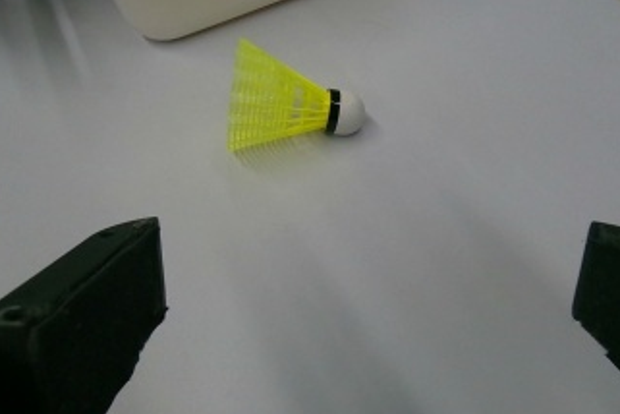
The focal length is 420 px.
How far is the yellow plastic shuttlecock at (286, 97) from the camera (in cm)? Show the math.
Physical span ~ 7.6 cm
Endpoints: (233, 94), (362, 102)
Span in pixels = sqrt((362 - 233)**2 + (102 - 94)**2) = 129 px
Depth = focal length * physical span / span in pixels = 420 * 7.6 / 129 = 24.7 cm
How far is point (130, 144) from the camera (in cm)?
27.2
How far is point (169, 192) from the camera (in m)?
0.247
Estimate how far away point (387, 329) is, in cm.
19.0
